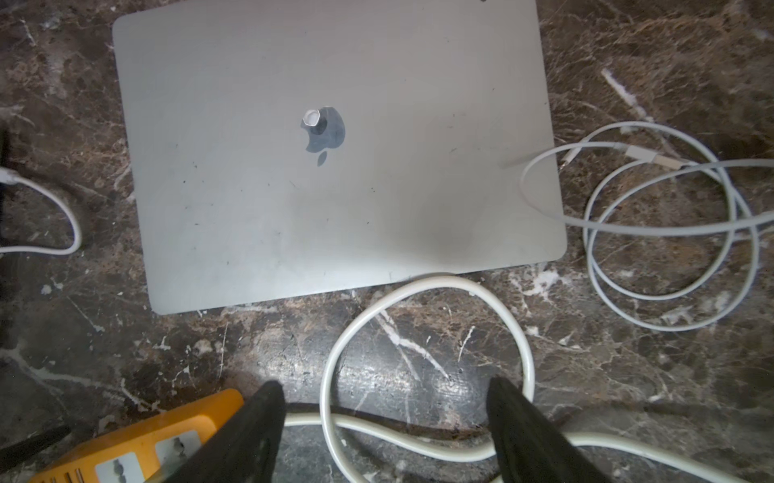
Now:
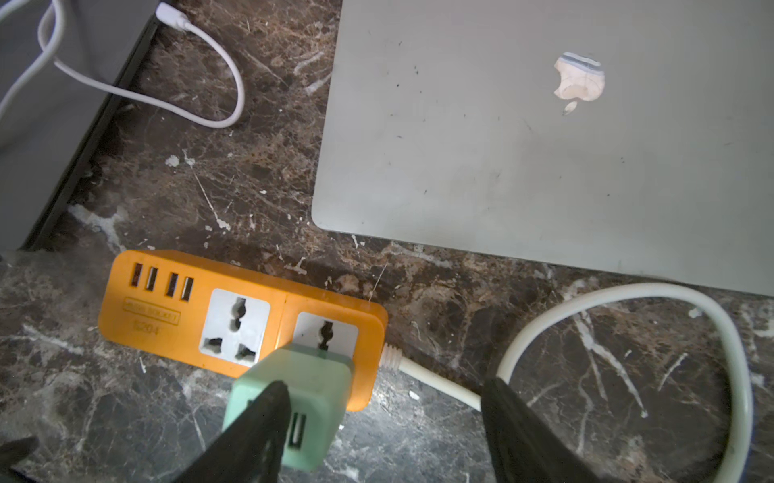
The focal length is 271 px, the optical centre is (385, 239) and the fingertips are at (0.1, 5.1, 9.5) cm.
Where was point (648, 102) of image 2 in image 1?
[383, 134]
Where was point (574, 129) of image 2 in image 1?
[330, 175]
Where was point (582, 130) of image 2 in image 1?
[337, 174]
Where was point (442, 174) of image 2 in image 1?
[238, 244]
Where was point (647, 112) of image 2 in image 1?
[385, 142]
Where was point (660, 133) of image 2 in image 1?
[399, 158]
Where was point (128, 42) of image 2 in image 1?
out of view
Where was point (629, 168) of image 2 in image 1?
[381, 194]
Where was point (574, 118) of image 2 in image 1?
[328, 166]
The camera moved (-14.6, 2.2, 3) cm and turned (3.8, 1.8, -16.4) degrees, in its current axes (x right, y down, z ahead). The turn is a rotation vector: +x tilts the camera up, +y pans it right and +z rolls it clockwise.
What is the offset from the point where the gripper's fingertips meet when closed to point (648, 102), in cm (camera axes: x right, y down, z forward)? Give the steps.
Match in image 1: (383, 134)
Lens distortion: small
Without the rotation = (383, 134) rotated by (-3.8, -1.8, 16.4) degrees = (401, 156)
Shift in x = 401 - 648 = -247 px
Pixels from centre = 401 - 385 = 16 px
Depth = (focal length × move right - pixels from centre × move ahead) / shift = (271 × (-14.6) - 16 × 3) / (-247) = (-3956.6 - 48) / (-247) = -4004.6 / (-247) = 16.2 cm
Right of the camera ≈ 15.8 cm
Down from the camera ≈ -7.7 cm
Offset = (right, down, depth) - fingertips = (15.8, -7.7, 16.2) - (0.1, 5.1, 9.5) = (15.7, -12.8, 6.7) cm
Between the fingers? no
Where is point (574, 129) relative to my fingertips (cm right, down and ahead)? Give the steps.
Match in image 1: (330, 175)
Lens distortion: small
Without the rotation = (330, 175) rotated by (-3.8, -1.8, 16.4) degrees = (340, 179)
Shift in x = 340 - 574 = -234 px
Pixels from centre = 340 - 385 = -45 px
Depth = (focal length × move right - pixels from centre × move ahead) / shift = (271 × (-14.6) - (-45) × 3) / (-234) = (-3956.6 - (-135)) / (-234) = -3821.6 / (-234) = 16.3 cm
Right of the camera ≈ 11.4 cm
Down from the camera ≈ -6.2 cm
Offset = (right, down, depth) - fingertips = (11.4, -6.2, 16.3) - (0.1, 5.1, 9.5) = (11.3, -11.3, 6.8) cm
Between the fingers? no
